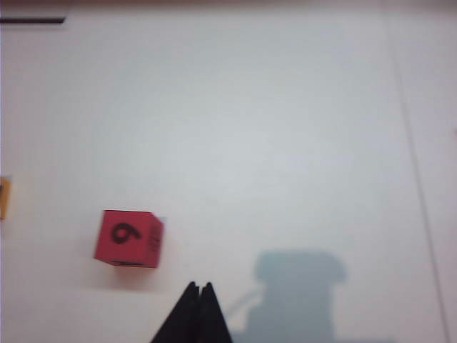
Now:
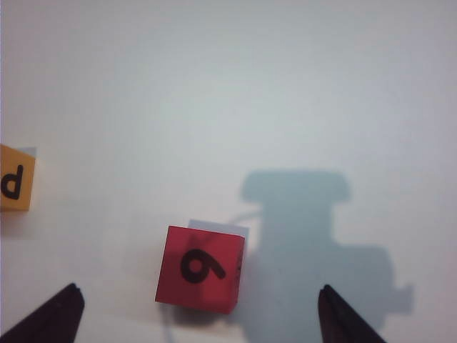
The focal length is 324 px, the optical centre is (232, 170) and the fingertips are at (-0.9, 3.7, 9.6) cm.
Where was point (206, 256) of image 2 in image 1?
[128, 226]
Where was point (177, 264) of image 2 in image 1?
[109, 233]
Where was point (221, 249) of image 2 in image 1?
[139, 220]
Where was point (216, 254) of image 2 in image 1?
[135, 224]
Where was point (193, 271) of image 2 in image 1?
[119, 236]
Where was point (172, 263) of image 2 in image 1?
[106, 233]
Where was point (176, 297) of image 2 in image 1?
[108, 254]
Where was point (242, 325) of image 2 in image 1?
[163, 280]
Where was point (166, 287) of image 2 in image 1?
[102, 249]
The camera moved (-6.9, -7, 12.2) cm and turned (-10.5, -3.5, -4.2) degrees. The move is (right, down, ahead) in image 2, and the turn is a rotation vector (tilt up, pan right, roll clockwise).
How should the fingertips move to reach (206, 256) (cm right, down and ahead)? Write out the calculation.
Match in image 1: (128, 226)
Lens distortion: small
With the camera's turn undone = (128, 226) rotated by (10.5, 3.5, 4.2) degrees = (149, 159)
Shift in y = 159 − 256 = -97 px
Pixels from centre = 159 − 170 = -11 px
Depth = (focal length × move down − pixels from centre × move ahead) / shift = (324 × (-7) − (-11) × 12.2) / (-97) = (-2268 − (-134.2)) / (-97) = -2133.8 / (-97) = 22.0 cm
Right of the camera = (x − centre x) × depth / focal length = (206 − 232) × 22.0 / 324 = -1.8 cm
Down from the camera = (y − centre y) × depth / focal length = (256 − 170) × 22.0 / 324 = 5.8 cm
Offset = (right, down, depth) − fingertips = (-1.8, 5.8, 22.0) − (-0.9, 3.7, 9.6) = (-0.9, 2.1, 12.4) cm
If I closed now, would that point be between the fingertips? no
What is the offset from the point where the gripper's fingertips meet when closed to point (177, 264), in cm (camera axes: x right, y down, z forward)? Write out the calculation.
Match in image 1: (109, 233)
Lens distortion: small
With the camera's turn undone = (109, 233) rotated by (10.5, 3.5, 4.2) degrees = (131, 164)
Shift in y = 164 − 264 = -100 px
Pixels from centre = 164 − 170 = -6 px
Depth = (focal length × move down − pixels from centre × move ahead) / shift = (324 × (-7) − (-6) × 12.2) / (-100) = (-2268 − (-73.2)) / (-100) = -2194.8 / (-100) = 21.9 cm
Right of the camera = (x − centre x) × depth / focal length = (177 − 232) × 21.9 / 324 = -3.7 cm
Down from the camera = (y − centre y) × depth / focal length = (264 − 170) × 21.9 / 324 = 6.4 cm
Offset = (right, down, depth) − fingertips = (-3.7, 6.4, 21.9) − (-0.9, 3.7, 9.6) = (-2.8, 2.7, 12.3) cm
If I closed now, would that point be between the fingertips? no
